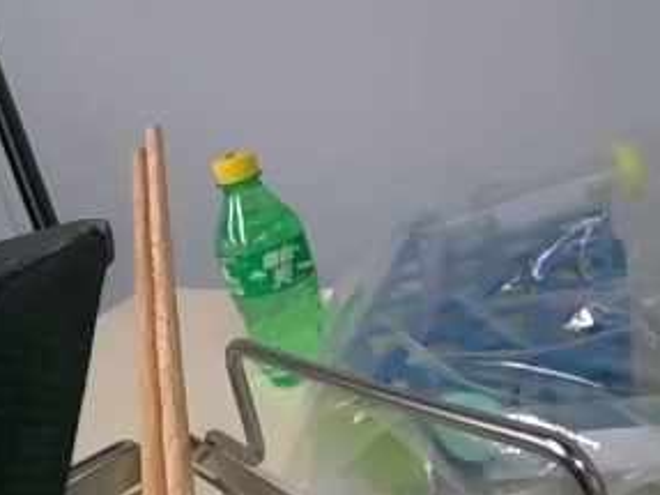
How far from the camera would you say pixel (x=309, y=318) is? (in metres)
0.620 meters.
How far does the camera sit from pixel (x=341, y=443)? (in metres)
0.466 meters.
Depth reading at pixel (x=256, y=323)? (in metres)
0.613 meters.
Compute the depth of pixel (x=576, y=307) in camera coordinates. (in metres)
0.443 meters.
Is pixel (x=465, y=261) farther from the camera than pixel (x=619, y=362), or is it the other way around?
Pixel (x=465, y=261).
What's the camera's distance to pixel (x=622, y=374)? (in metres)
0.410 meters.
How far off is pixel (x=309, y=318) from pixel (x=619, y=362)? (in metres)
0.250 meters.
